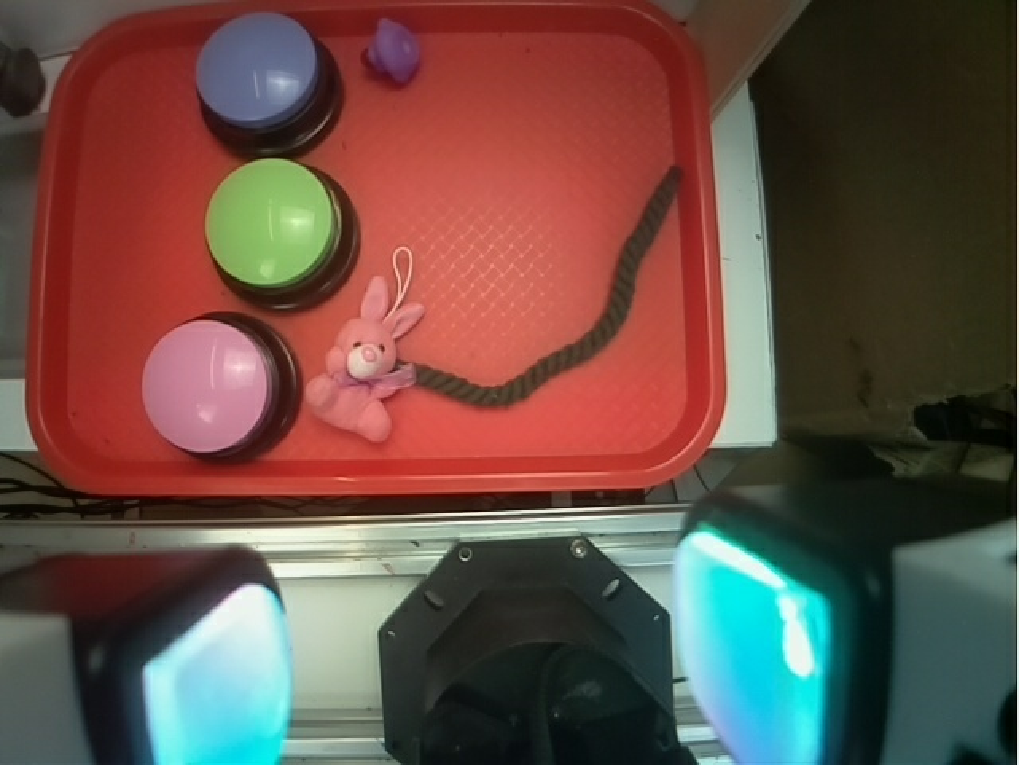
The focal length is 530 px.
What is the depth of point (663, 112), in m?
0.328
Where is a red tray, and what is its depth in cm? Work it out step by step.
Pixel: (515, 163)
Edges: (35, 249), (715, 243)
Size in pixels = sqrt((715 - 35)^2 + (249 - 243)^2) = 680 px
True size: about 40.7 cm
Depth = focal length * true size / size in pixels = 530 * 40.7 / 680 = 31.7 cm
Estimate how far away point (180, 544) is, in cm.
29.6
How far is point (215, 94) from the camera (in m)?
0.290
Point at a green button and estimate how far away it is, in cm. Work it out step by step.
Pixel: (271, 219)
Edges: (223, 270), (316, 177)
Size in pixels = sqrt((316 - 223)^2 + (270 - 177)^2) = 132 px
True size: about 7.2 cm
Depth = focal length * true size / size in pixels = 530 * 7.2 / 132 = 28.9 cm
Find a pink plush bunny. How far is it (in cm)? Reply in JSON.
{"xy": [344, 397], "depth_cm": 27.8}
